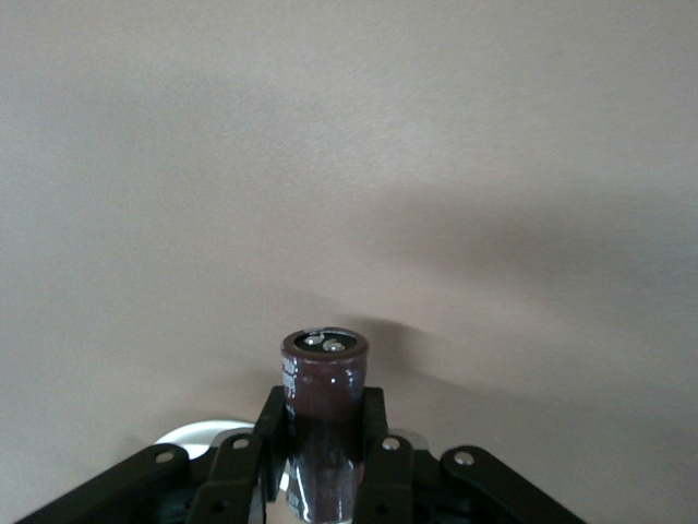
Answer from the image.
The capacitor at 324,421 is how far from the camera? 13.8 cm.
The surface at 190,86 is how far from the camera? 18.4 cm.
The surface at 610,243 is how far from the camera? 15.0 cm.
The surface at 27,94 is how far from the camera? 21.0 cm.
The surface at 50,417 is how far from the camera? 25.1 cm.
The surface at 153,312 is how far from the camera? 21.4 cm.
